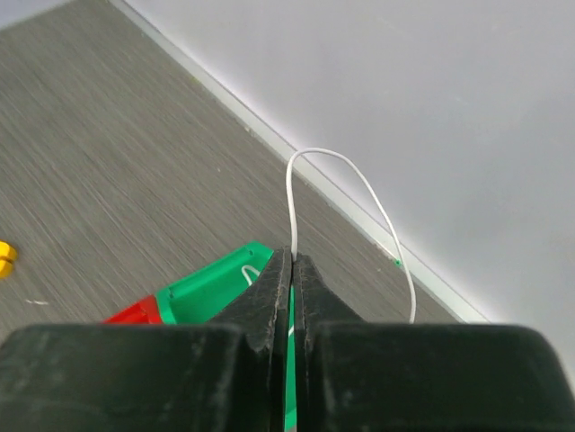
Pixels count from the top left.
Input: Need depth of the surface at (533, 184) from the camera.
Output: 30.8 cm.
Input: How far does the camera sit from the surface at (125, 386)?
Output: 3.2 cm.
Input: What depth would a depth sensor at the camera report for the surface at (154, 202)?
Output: 49.4 cm.
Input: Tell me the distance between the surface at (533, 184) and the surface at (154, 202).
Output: 41.1 cm.
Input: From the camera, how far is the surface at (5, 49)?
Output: 59.7 cm.
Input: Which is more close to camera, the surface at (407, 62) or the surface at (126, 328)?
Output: The surface at (126, 328).
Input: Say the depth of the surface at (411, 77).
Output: 33.7 cm.
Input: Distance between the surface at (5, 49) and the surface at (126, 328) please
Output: 74.5 cm.
